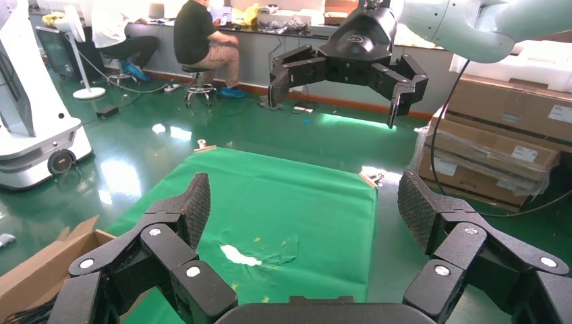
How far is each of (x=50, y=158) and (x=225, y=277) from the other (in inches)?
85.72

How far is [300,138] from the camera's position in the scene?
2.688 meters

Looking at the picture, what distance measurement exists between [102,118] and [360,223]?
3142 millimetres

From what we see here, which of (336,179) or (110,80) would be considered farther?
(110,80)

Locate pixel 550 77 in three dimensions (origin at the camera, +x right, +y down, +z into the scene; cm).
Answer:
(152.5, -50.6, 168.1)

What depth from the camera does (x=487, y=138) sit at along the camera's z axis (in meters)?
1.783

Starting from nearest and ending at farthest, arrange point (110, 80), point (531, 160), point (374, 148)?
point (531, 160) → point (374, 148) → point (110, 80)

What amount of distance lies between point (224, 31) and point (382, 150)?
212.7 cm

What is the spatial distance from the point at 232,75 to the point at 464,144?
2539mm

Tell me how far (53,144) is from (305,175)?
2.100 m

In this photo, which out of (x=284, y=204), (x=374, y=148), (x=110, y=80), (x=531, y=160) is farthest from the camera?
(x=110, y=80)

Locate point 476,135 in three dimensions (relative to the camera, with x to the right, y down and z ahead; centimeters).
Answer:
(117.6, -18.7, 180.4)

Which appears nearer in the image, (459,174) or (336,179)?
(336,179)

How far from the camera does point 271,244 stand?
66.0cm

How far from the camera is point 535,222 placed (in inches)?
72.36

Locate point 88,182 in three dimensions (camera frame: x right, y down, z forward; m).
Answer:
(-1.450, 0.124, 2.125)

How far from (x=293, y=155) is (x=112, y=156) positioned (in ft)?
4.917

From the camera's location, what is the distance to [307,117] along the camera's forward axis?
3.050m

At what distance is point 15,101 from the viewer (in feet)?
6.182

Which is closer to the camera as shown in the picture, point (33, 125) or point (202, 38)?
point (33, 125)

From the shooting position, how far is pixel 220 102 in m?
3.344

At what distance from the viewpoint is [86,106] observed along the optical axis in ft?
10.535

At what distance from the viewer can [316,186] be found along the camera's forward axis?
0.835m
